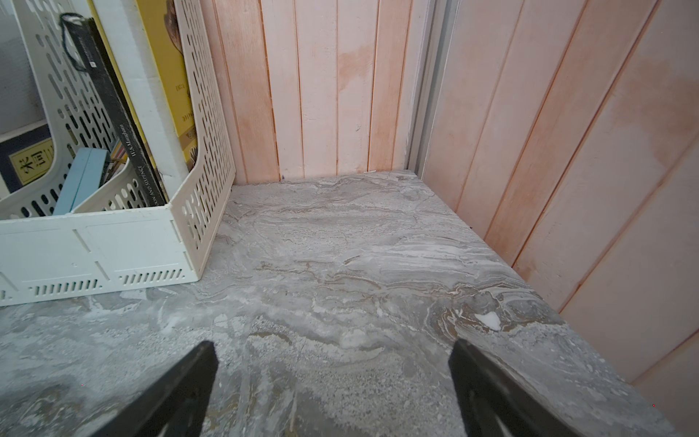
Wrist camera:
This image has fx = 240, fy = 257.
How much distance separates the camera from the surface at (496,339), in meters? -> 0.218 m, roughly.
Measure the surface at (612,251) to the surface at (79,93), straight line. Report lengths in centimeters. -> It comes to 62.7 cm.
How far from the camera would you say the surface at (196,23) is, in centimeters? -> 33.2 cm.
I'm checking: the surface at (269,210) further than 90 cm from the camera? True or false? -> False.
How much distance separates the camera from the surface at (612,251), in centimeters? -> 22.5 cm from the camera.
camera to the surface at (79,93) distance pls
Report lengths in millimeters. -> Its depth is about 320 mm.
